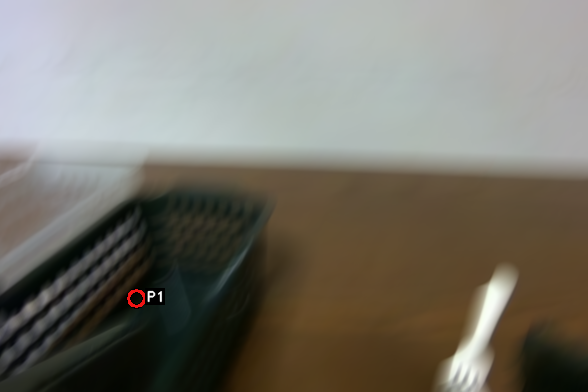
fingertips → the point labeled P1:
31.0 cm.
